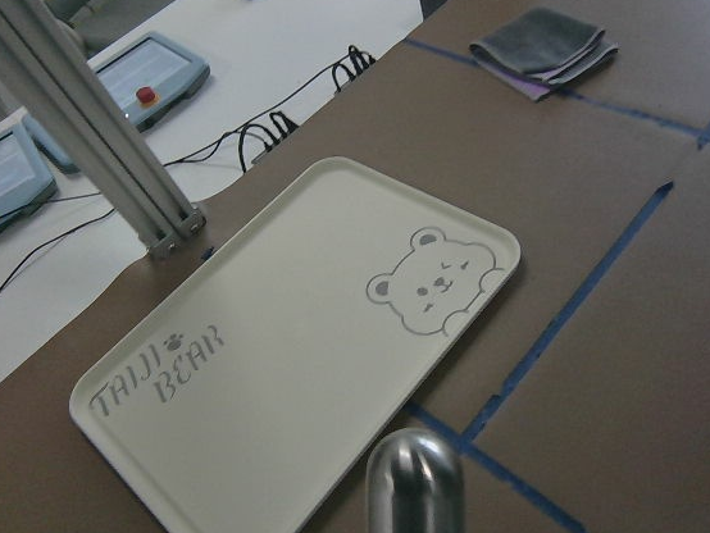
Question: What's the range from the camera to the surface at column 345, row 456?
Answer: about 0.461 m

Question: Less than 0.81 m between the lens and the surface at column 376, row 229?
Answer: yes

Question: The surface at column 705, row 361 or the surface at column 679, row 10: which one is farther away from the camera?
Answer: the surface at column 679, row 10

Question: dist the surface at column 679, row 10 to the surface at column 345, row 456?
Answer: about 0.632 m

